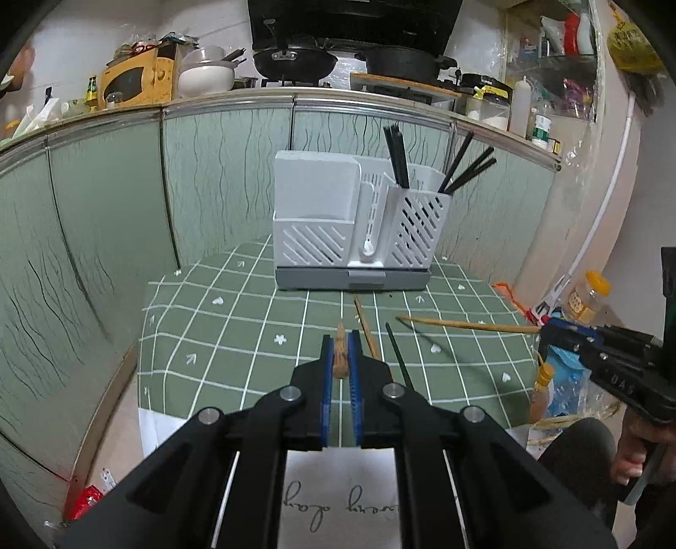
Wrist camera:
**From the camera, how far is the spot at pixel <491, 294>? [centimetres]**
Approximately 42.1 centimetres.

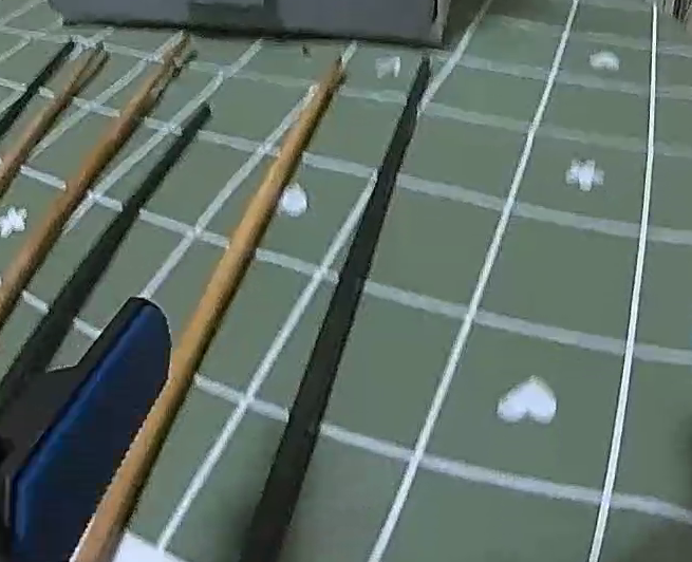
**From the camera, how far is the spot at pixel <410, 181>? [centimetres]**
Approximately 23.3 centimetres.

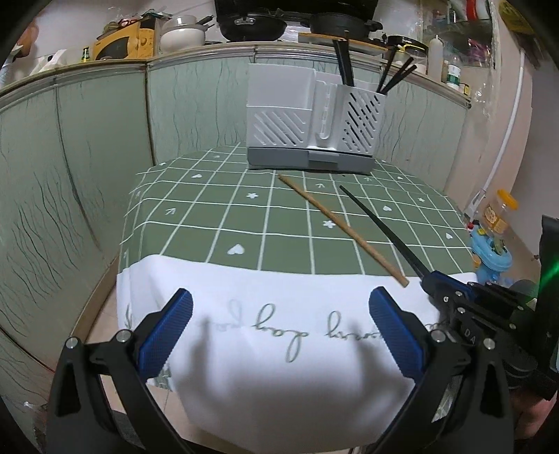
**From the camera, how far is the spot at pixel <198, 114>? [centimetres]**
Approximately 68.4 centimetres.

